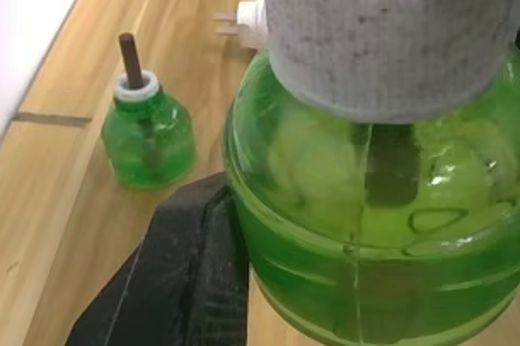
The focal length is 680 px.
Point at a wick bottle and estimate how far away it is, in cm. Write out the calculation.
Location: (147, 130)
Endpoints: (129, 33), (156, 188)
Span in the image = sqrt((156 - 129)^2 + (188 - 33)^2) = 157 px
Real span: about 7.9 cm
Distance = focal length * real span / span in the image = 680 * 7.9 / 157 = 34.2 cm
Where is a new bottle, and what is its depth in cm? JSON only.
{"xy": [384, 220], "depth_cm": 7.6}
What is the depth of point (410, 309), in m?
0.084
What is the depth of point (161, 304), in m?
0.068
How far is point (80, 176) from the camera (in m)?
0.353
